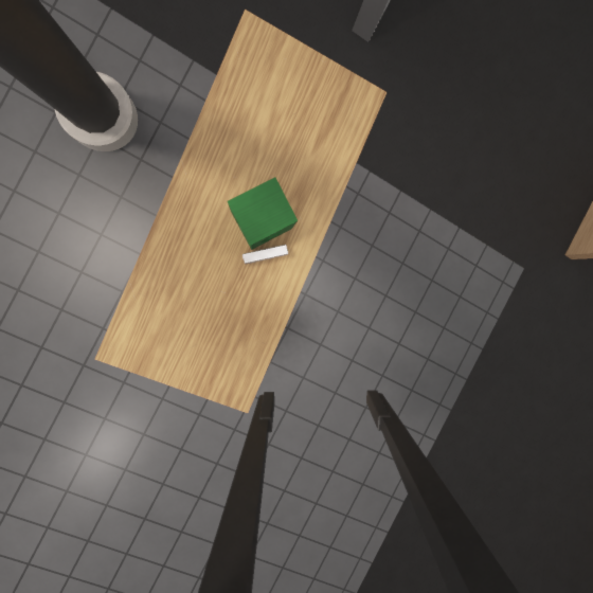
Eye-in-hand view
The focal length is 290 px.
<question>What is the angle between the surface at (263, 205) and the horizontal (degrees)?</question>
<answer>0 degrees</answer>
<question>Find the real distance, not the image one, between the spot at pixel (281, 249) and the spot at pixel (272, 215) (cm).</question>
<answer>5.5 cm</answer>
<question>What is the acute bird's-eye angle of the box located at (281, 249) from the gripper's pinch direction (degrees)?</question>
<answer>12 degrees</answer>
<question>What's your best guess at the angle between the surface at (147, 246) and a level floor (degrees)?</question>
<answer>3 degrees</answer>
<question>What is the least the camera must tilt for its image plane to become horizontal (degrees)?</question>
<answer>9 degrees</answer>
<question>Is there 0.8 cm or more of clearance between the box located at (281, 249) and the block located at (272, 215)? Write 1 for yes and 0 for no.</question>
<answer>0</answer>
